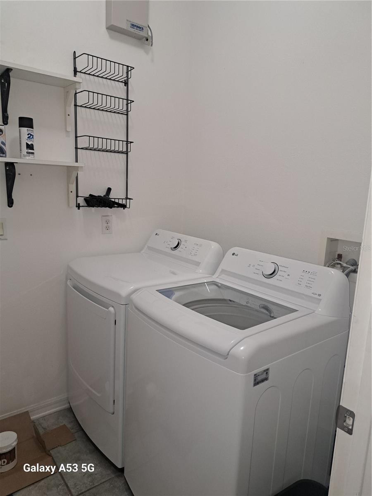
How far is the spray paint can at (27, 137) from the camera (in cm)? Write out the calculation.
Edges: (25, 117), (27, 158)
Physical size ≈ 21.0 cm
Apparent size = √((27 − 25)² + (158 − 117)²) = 41 px
Focal length ≈ 340 px
Distance = focal length × physical size ÷ apparent size = 340 × 21.0 ÷ 41 = 174.1 cm
